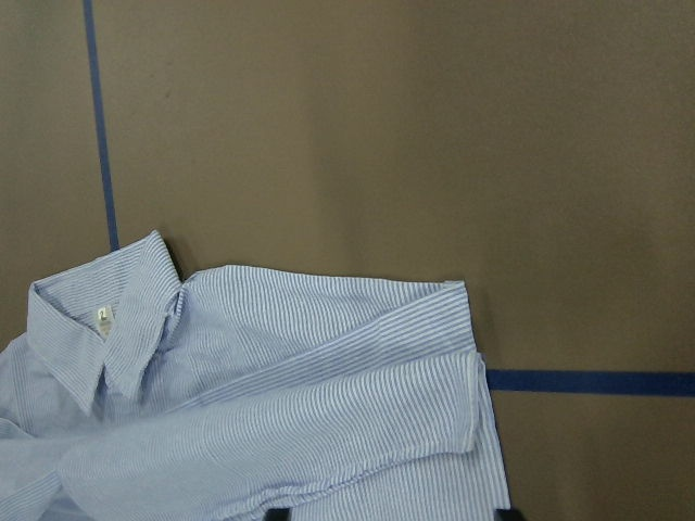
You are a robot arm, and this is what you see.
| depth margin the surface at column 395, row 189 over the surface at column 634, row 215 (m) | 0.053 |
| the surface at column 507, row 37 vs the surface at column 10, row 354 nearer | surface at column 507, row 37 |
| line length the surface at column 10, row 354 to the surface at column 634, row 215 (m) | 0.498 |
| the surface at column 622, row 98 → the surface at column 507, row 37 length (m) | 0.056 |
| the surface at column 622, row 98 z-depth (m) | 0.202 |
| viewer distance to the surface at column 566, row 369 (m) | 0.217 |
